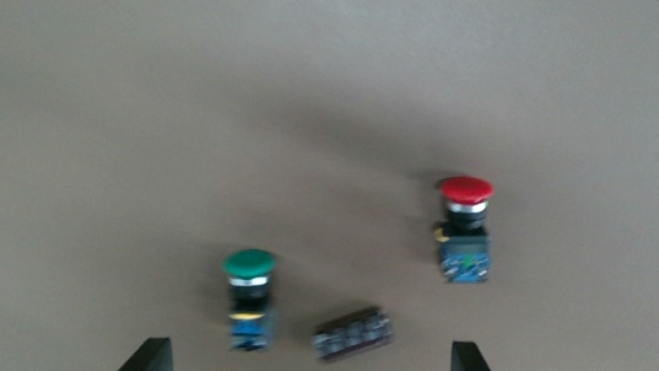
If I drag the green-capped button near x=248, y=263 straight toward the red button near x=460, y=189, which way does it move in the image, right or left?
right
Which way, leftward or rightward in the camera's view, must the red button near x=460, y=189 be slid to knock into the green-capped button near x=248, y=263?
leftward
